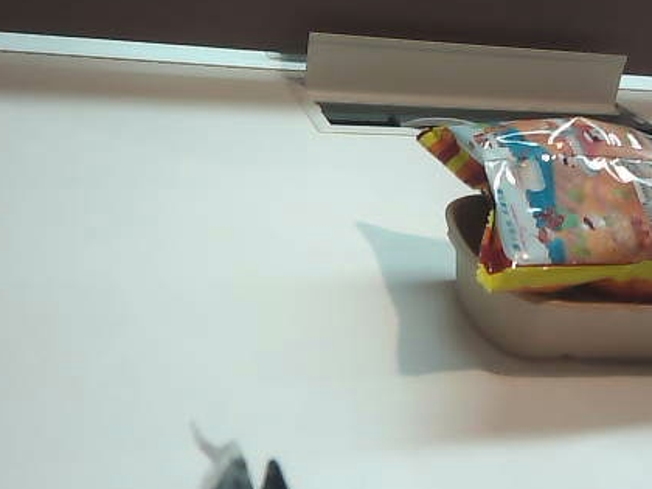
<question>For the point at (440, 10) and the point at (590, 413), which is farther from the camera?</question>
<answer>The point at (440, 10).</answer>
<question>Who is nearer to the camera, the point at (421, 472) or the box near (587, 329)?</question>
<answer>The point at (421, 472).</answer>
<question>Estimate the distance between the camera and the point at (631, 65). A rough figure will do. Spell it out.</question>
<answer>Eighty-two centimetres.</answer>
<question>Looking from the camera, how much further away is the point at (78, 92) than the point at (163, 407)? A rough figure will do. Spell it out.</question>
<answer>Twenty-eight centimetres.</answer>
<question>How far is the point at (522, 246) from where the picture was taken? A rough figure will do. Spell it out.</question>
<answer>Thirty-three centimetres.</answer>
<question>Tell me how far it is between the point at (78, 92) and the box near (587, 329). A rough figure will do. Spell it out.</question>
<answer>Forty-five centimetres.</answer>
